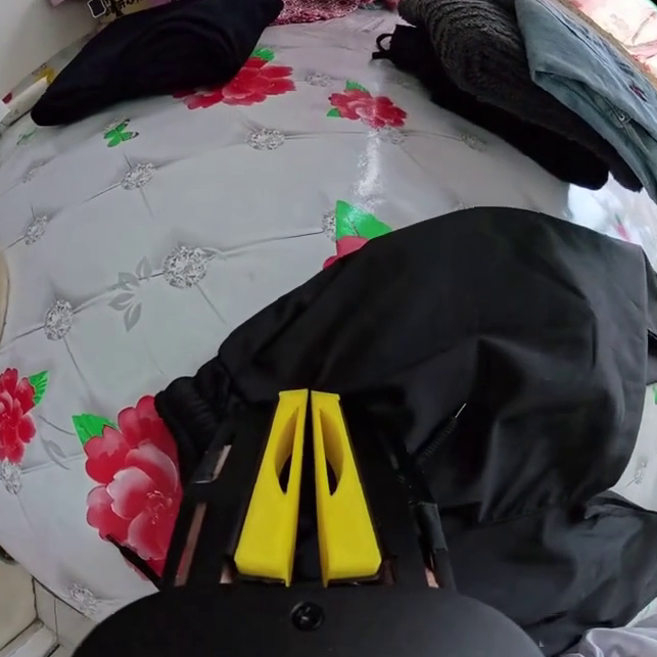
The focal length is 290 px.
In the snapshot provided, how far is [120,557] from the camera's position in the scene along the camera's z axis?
0.410 feet

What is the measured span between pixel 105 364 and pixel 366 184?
25.3cm

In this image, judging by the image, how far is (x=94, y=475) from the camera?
0.14 metres

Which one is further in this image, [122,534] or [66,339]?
[66,339]

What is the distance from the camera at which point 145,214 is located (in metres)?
0.21

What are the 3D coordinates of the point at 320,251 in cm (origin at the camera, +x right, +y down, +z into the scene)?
(-0.6, -5.7, 21.4)

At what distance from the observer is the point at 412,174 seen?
0.25 meters

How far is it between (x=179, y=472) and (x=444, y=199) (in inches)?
12.31

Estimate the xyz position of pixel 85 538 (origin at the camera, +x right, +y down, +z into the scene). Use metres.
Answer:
(-0.183, 0.145, 0.124)

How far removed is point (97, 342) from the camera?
0.569 ft

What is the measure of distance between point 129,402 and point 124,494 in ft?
0.22

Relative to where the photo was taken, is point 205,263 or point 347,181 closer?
point 205,263

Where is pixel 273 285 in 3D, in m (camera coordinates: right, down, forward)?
(-0.038, -0.031, 0.202)

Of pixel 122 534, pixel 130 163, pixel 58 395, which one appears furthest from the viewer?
pixel 130 163

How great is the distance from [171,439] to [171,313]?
88mm

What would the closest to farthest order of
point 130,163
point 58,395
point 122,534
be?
point 122,534, point 58,395, point 130,163

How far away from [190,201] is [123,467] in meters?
0.21

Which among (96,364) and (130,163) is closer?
(96,364)

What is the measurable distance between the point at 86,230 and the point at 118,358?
0.433ft

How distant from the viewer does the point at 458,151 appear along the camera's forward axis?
281 mm

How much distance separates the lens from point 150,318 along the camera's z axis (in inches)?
7.25

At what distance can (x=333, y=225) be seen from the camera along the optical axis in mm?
222

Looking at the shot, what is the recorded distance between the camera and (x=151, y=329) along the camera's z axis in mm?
182
